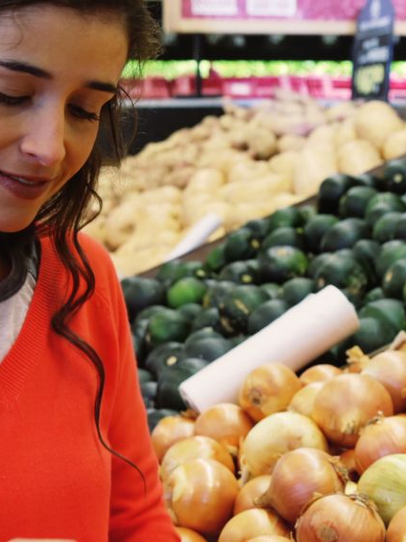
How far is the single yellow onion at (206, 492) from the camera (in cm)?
207.2
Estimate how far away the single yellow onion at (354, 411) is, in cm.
216.2
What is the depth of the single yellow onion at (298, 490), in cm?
189.7
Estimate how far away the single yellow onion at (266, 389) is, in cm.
240.6
